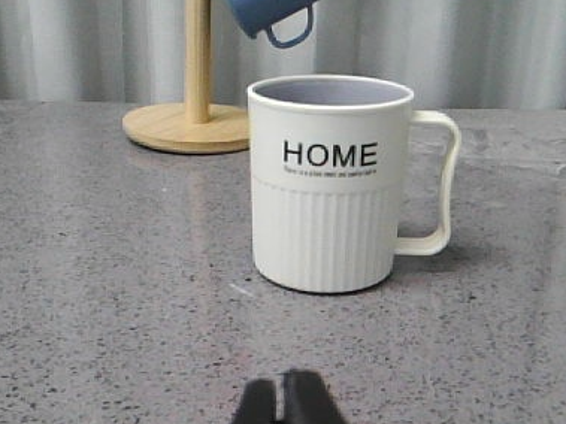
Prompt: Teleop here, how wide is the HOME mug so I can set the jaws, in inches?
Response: 4.1 inches.

